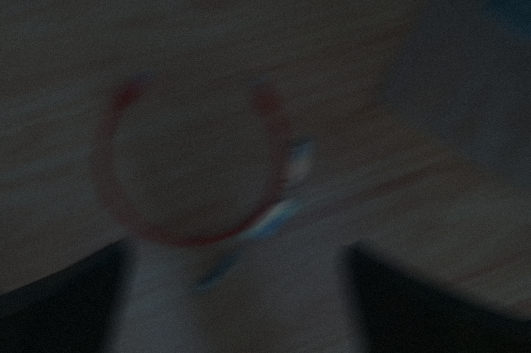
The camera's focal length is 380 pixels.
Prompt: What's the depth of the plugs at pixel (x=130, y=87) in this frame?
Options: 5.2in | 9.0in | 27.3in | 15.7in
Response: 15.7in

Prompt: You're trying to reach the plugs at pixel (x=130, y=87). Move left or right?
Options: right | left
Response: left

